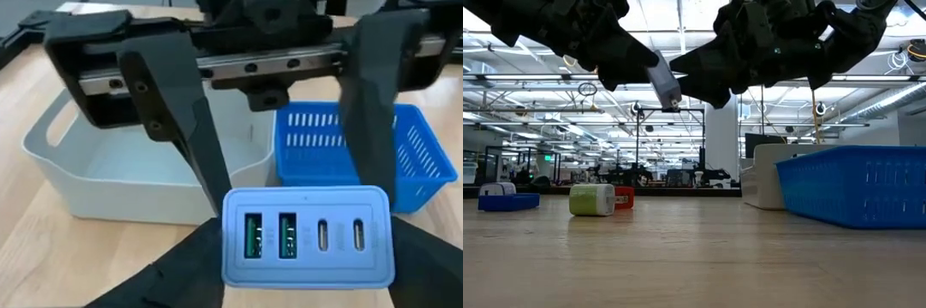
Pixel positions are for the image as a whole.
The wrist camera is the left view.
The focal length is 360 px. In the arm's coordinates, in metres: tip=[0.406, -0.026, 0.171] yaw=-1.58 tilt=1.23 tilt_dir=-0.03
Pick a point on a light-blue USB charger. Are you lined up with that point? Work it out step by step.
Light-blue USB charger: at (309, 237)
Where the gripper would land if it went straight down: (300, 229)
Gap right in the picture ≈ 0.001 m
Gap up in the picture ≈ -0.011 m
Picture right, in the arm's axes = (cos(yaw), sin(yaw)) = (cos(-1.58), sin(-1.58)) = (-0.009, -1.000)
Picture up, in the arm's axes = (-sin(yaw), cos(yaw)) = (1.000, -0.009)
Move = gap right × picture right + gap up × picture up = 0.001 × (-0.009, -1.000) + (-0.011) × (1.000, -0.009) = (-0.011, -0.001) m
Target = tip + move = (0.406, -0.026) + (-0.011, -0.001) = (0.395, -0.027) m
Length of the move = √((-0.011)² + (-0.001)²) = 0.011 m
Lined up (within 0.02 m)? 0.011 < 0.02, so yes
